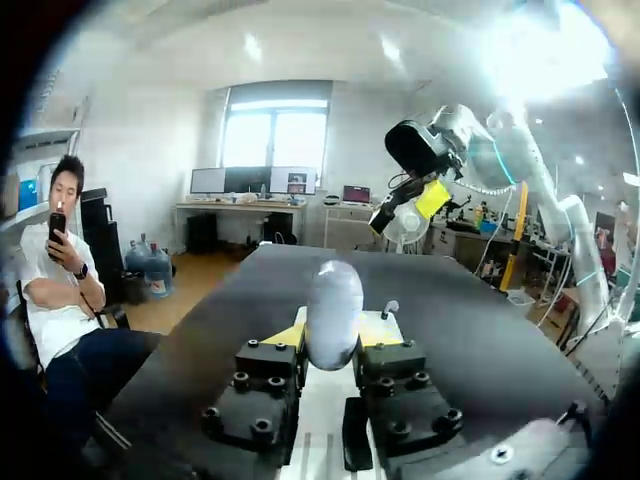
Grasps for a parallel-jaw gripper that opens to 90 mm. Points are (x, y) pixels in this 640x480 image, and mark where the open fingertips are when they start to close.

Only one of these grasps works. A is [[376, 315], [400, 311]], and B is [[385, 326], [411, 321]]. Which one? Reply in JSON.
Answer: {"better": "A", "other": "misses"}

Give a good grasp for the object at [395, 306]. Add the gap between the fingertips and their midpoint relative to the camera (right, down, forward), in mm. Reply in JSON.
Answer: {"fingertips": [[377, 315], [401, 313]], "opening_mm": 43, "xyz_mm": [98, 113, 317]}

